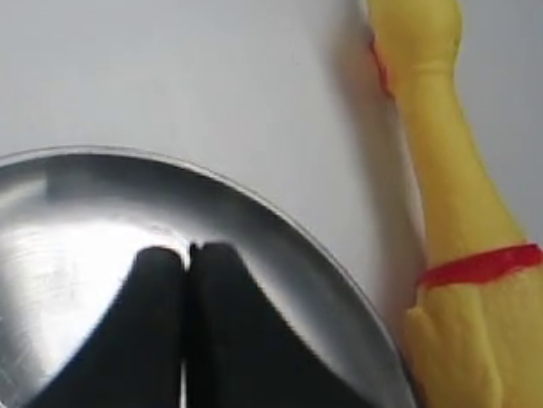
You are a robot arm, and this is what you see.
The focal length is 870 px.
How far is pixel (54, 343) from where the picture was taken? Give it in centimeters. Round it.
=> 32
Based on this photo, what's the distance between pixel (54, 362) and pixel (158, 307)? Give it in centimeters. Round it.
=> 24
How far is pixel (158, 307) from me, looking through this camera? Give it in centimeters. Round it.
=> 10
